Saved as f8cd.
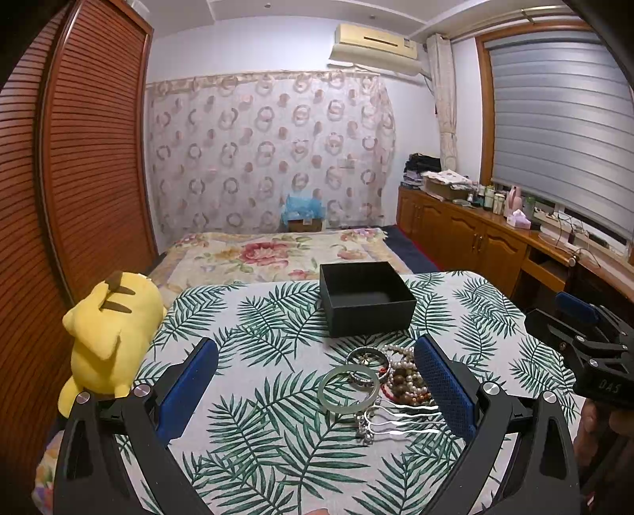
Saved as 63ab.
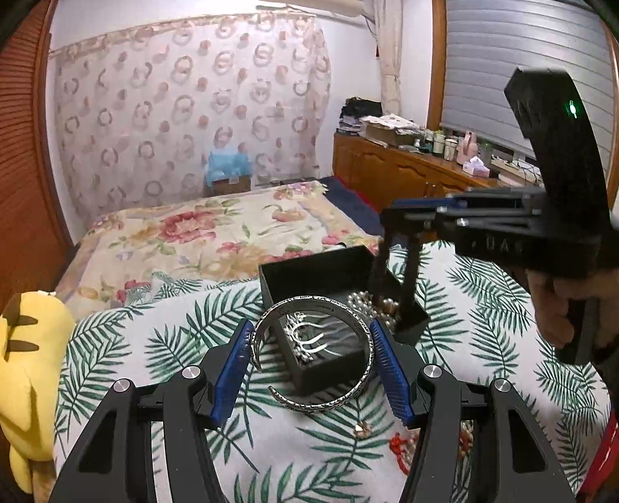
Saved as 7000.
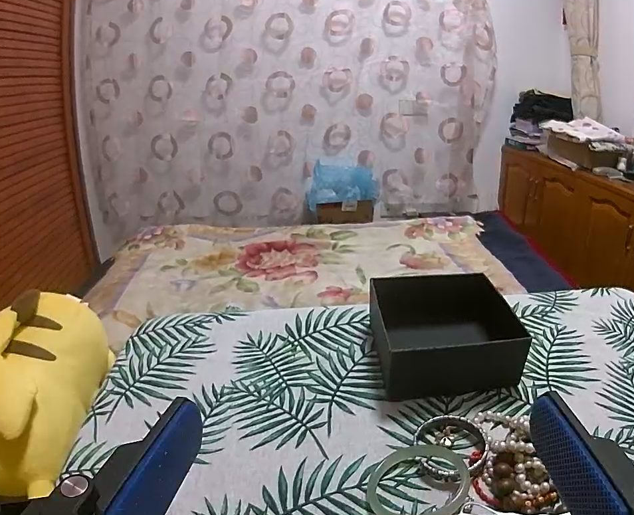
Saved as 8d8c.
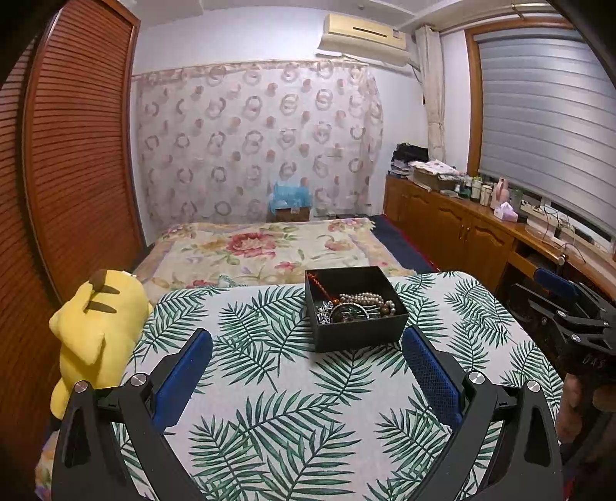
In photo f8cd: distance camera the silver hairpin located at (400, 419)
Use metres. In camera coordinates, the silver hairpin located at (400, 419) has a depth of 0.22 m.
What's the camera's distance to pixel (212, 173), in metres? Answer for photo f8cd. The image puts pixel (212, 173) at a depth of 1.91 m.
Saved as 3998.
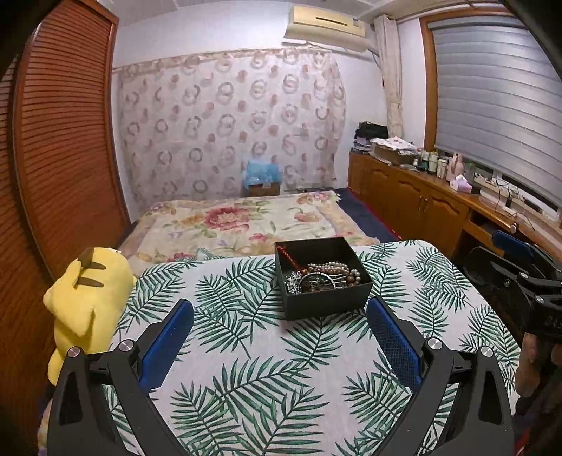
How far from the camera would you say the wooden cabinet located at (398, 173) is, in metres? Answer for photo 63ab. The z-distance from the camera to the wooden cabinet located at (398, 173) is 1.59 m.
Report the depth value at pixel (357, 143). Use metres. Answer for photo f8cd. The image puts pixel (357, 143) at a depth of 2.02 m.
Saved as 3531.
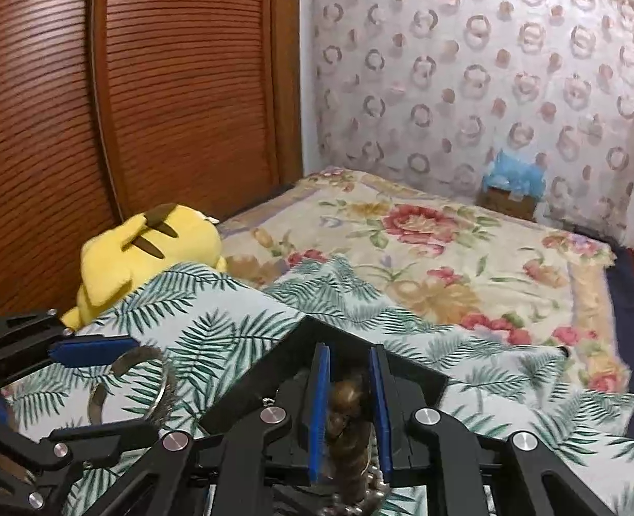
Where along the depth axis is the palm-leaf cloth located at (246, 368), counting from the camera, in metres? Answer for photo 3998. The distance between the lens and the palm-leaf cloth located at (246, 368) is 0.23 m.
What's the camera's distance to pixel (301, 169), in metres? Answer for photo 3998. The distance from the camera to pixel (301, 169) comes out to 2.18 m.
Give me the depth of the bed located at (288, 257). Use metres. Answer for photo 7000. The z-distance from the camera to the bed located at (288, 257) is 1.34 m.
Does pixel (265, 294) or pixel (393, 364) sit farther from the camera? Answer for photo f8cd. For pixel (265, 294) versus pixel (393, 364), the deeper object is pixel (265, 294).
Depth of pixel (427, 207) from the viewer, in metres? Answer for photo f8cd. Measured from the camera, pixel (427, 207) is 1.88 m away.
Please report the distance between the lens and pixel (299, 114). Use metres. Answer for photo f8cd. The range from the camera to pixel (299, 114) is 1.84 m.
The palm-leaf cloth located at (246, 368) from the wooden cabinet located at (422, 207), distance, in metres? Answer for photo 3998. The distance from the palm-leaf cloth located at (246, 368) to the wooden cabinet located at (422, 207) is 1.59 m.
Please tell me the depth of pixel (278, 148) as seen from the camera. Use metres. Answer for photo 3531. Measured from the camera, pixel (278, 148) is 1.36 m away.
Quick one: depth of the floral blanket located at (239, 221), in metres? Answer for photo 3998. Along the camera's viewing axis, the floral blanket located at (239, 221) is 1.20 m out.
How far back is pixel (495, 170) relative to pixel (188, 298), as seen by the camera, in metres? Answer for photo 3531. The range offset of pixel (495, 170) beyond pixel (188, 298) is 1.26 m.
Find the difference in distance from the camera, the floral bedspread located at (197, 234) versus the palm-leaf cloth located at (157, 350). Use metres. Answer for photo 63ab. The range offset of the floral bedspread located at (197, 234) beyond the palm-leaf cloth located at (157, 350) is 0.75 m.
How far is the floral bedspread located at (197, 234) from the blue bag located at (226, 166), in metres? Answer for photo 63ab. Straight-line distance, the floral bedspread located at (197, 234) to the blue bag located at (226, 166): 1.06 m.
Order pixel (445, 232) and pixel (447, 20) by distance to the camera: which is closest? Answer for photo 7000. Of pixel (445, 232) and pixel (447, 20), the camera is closer to pixel (445, 232).
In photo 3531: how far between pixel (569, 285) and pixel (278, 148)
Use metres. The 3D distance between pixel (569, 285) and pixel (278, 148) comes to 1.26 m.
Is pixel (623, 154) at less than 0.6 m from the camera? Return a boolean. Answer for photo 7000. false
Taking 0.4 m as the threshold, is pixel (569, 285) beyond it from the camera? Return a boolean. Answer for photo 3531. true
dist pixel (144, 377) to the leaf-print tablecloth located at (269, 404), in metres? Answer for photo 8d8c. The real-world distance between pixel (144, 377) and the leaf-print tablecloth located at (269, 404) is approximately 0.22 m.
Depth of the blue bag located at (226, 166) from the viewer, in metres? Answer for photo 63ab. Looking through the camera, the blue bag located at (226, 166) is about 1.83 m away.
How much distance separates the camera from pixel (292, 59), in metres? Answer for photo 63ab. Pixel (292, 59) lies at roughly 1.61 m from the camera.
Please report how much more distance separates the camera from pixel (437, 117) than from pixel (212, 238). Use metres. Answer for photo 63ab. The depth of pixel (437, 117) exceeds that of pixel (212, 238) by 0.65 m.
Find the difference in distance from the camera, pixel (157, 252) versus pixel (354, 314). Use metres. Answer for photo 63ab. How much farther pixel (157, 252) is than pixel (354, 314) from the camera: 0.73 m.
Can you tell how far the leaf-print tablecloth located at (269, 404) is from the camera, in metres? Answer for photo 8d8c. From the lens, the leaf-print tablecloth located at (269, 404) is about 0.24 m away.
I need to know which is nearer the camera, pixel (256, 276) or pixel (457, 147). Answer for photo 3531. From the camera's viewpoint, the closer of pixel (256, 276) and pixel (457, 147) is pixel (256, 276).
